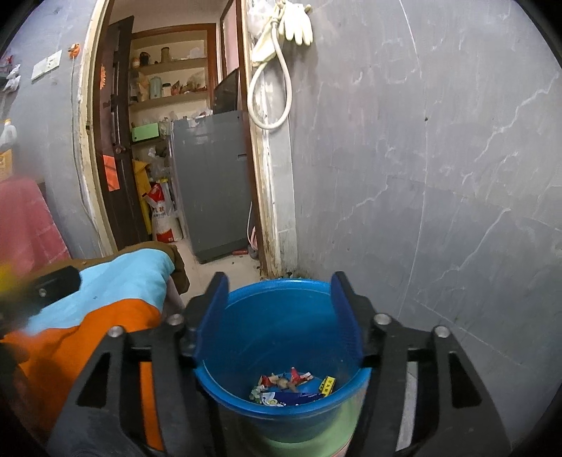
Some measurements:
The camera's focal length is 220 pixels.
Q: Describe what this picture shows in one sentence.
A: A black gripper reaches towards a round blue tub with small colourful items in it, in a grey-walled room with an open doorway leading to shelves and a tall grey appliance or cabinet.
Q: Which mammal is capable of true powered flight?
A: The bat is the only mammal capable of true powered flight.
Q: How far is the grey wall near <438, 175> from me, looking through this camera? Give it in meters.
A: ~0.34 metres
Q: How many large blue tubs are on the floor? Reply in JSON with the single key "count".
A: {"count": 1}
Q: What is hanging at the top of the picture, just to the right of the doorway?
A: It is a pair of pale gloves, hanging above a looped hose.
